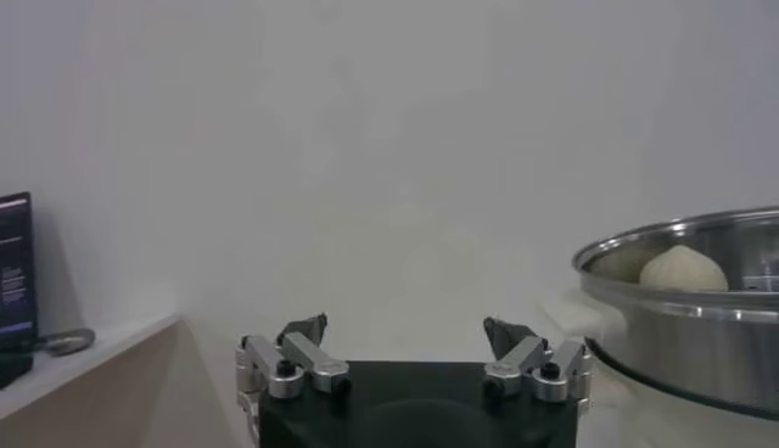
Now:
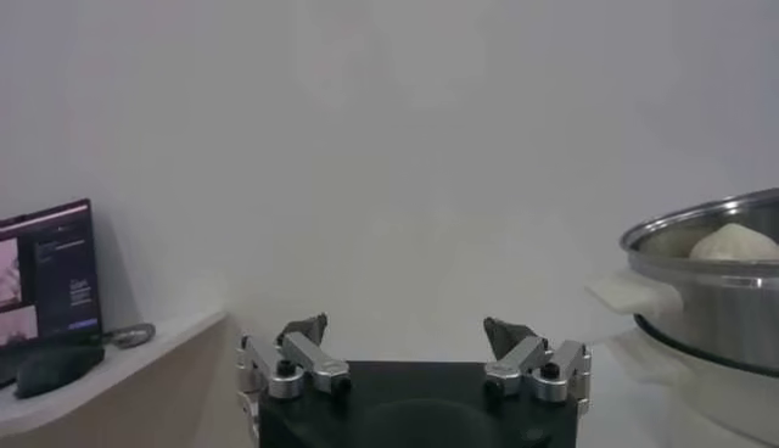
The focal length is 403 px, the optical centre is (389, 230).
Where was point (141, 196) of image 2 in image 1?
[89, 192]
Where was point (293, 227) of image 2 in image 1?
[252, 230]
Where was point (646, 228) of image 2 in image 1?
[600, 247]
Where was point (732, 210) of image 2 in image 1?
[679, 232]
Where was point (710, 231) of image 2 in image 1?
[659, 252]
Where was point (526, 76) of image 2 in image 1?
[492, 88]
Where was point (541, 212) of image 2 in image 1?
[502, 225]
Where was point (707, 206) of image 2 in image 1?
[657, 227]
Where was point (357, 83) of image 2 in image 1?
[322, 86]
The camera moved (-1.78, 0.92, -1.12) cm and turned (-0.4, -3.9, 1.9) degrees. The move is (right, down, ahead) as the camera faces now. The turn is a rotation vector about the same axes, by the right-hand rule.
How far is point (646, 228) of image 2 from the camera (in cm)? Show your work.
In image 1: (600, 247)
Lens distortion: small
Without the rotation = (600, 247) rotated by (0.4, 3.9, -1.9) degrees = (637, 237)
Parallax in x = 637 - 646 = -9 px, too small to triangulate
Depth by eye: about 41.1 cm
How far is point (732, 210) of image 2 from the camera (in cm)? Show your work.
In image 1: (679, 232)
Lens distortion: small
Without the rotation = (679, 232) rotated by (0.4, 3.9, -1.9) degrees = (723, 219)
Parallax in x = 723 - 732 = -9 px, too small to triangulate
Depth by eye: about 41.8 cm
